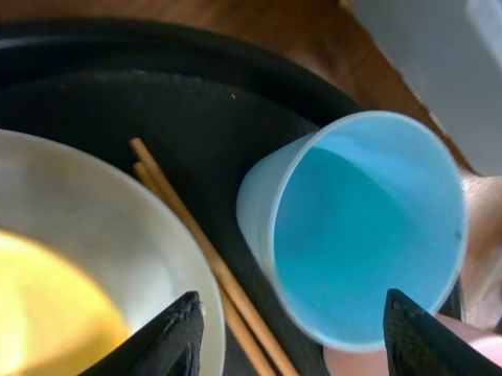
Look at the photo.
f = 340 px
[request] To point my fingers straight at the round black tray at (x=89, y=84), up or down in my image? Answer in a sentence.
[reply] I'd say up.
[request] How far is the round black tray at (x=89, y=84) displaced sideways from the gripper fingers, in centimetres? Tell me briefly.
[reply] Around 9.1 cm left.
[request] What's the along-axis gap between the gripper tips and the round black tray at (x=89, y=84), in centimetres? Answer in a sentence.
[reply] I'd say 8.4 cm.
